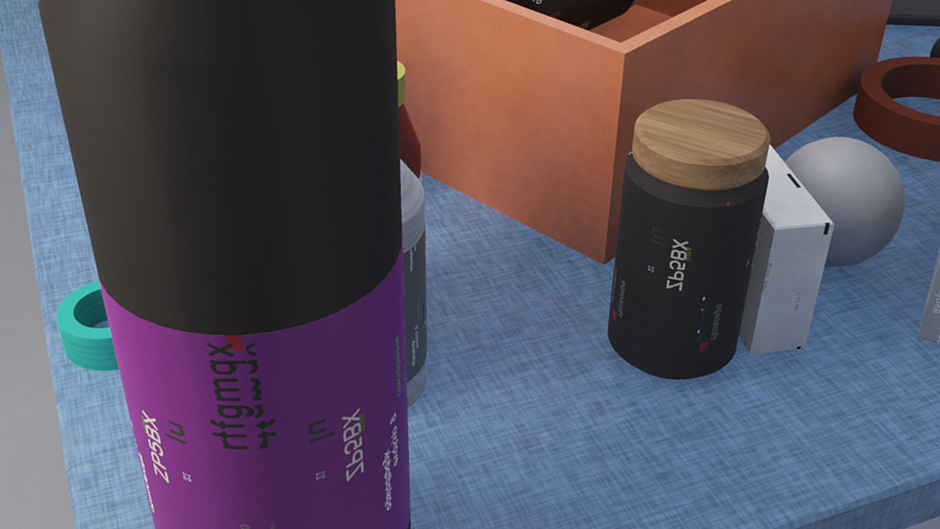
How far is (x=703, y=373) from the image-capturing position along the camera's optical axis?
1.660 ft

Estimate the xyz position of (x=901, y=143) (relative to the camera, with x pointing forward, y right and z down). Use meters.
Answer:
(0.685, 0.264, -0.074)

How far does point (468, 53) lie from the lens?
59.1 centimetres

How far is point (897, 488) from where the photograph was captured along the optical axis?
46.1 centimetres

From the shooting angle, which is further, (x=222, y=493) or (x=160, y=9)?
(x=222, y=493)

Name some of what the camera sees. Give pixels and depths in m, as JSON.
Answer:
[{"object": "ball", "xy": [852, 195], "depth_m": 0.544}]

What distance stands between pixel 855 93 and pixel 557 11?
0.683ft

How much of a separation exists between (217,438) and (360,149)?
0.095 m

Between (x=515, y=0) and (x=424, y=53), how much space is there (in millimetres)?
165

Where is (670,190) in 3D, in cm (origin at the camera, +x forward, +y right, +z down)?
(45.7, 8.2, -3.0)

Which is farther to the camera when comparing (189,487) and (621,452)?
(621,452)

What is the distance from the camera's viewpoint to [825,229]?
0.492 meters

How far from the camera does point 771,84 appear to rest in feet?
2.129

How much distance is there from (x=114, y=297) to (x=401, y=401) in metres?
0.095

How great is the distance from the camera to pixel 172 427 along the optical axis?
1.041ft

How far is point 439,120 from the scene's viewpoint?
0.631 meters

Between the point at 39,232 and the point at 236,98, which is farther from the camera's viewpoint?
the point at 39,232

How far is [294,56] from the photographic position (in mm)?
253
